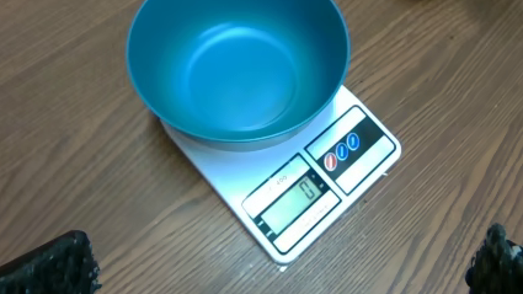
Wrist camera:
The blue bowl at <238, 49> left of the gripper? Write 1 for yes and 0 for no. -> 1
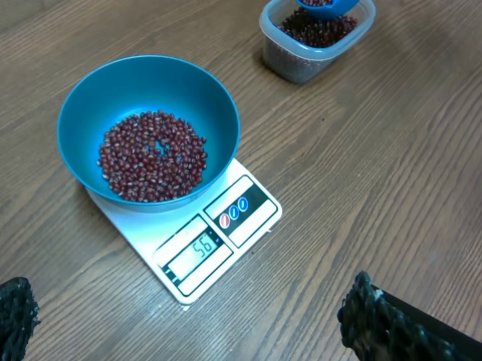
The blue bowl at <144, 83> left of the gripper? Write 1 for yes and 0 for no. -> 1
